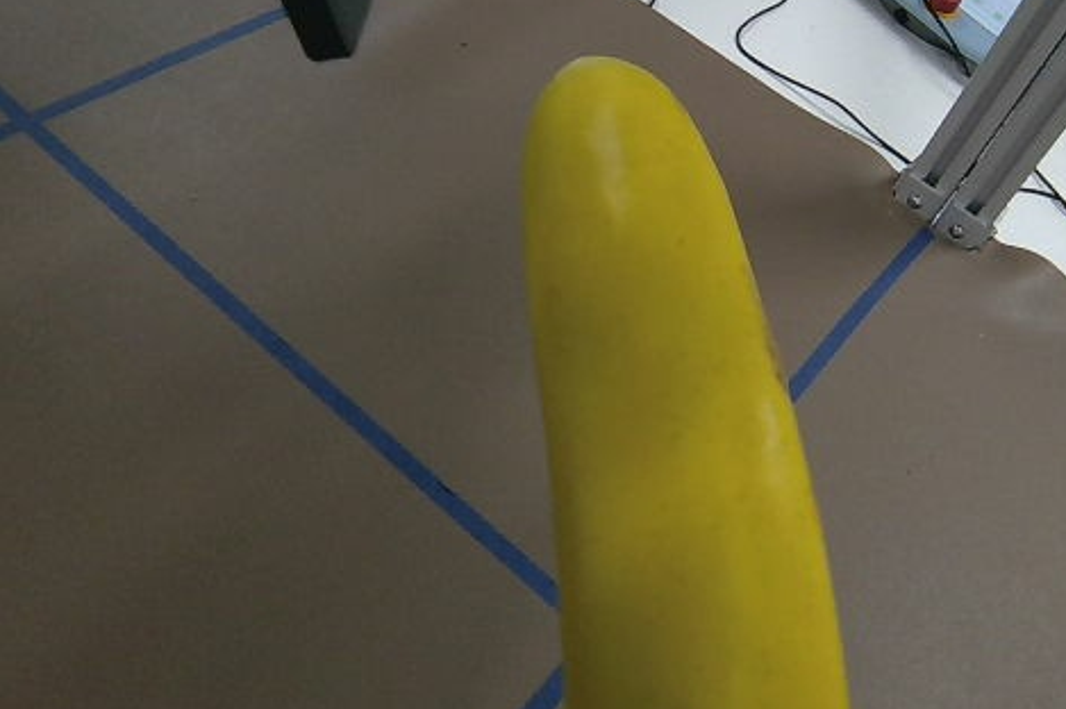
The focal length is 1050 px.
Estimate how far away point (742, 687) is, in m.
0.13
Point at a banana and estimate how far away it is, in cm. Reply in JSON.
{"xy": [698, 619], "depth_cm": 13.0}
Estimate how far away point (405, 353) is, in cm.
52.5
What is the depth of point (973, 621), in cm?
50.9
